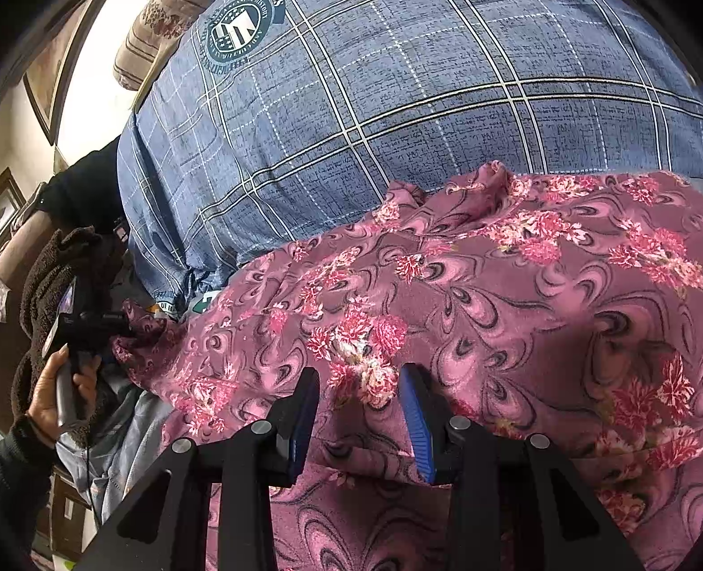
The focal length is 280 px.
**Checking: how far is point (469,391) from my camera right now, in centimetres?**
9.2

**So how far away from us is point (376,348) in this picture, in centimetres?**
13.1

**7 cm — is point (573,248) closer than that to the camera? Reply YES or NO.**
NO

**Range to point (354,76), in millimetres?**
218

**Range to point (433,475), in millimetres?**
60

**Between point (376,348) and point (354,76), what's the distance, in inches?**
10.1

